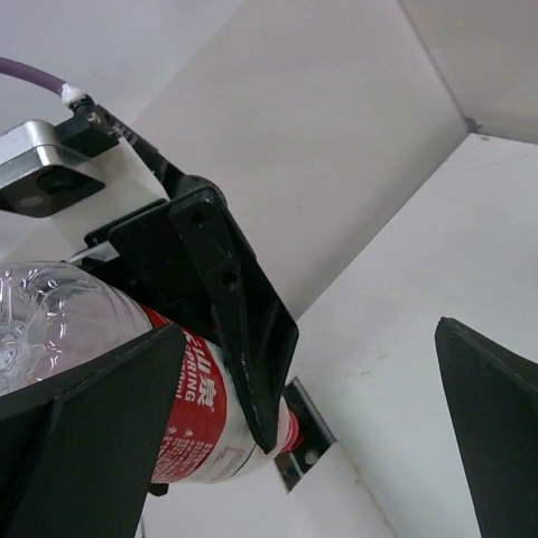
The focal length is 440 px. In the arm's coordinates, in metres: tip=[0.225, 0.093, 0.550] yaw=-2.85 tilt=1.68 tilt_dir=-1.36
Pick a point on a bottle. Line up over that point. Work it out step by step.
Bottle: at (38, 318)
Spot straight below the gripper: below the image
Gap right in the image ≈ -0.070 m
Gap up in the image ≈ 0.000 m
Image right, in the arm's axes = (cos(yaw), sin(yaw)) = (cos(-2.85), sin(-2.85)) = (-0.958, -0.287)
Image up, in the arm's axes = (-sin(yaw), cos(yaw)) = (0.287, -0.958)
Move = gap right × image right + gap up × image up = -0.070 × (-0.958, -0.287) + 0.000 × (0.287, -0.958) = (0.067, 0.020) m
New position = tip + move = (0.225, 0.093) + (0.067, 0.020) = (0.292, 0.113) m
Length of the move = √(0.067² + 0.020²) = 0.070 m
Lined up before moving (within 0.02 m)? 0.070 ≥ 0.02, so no
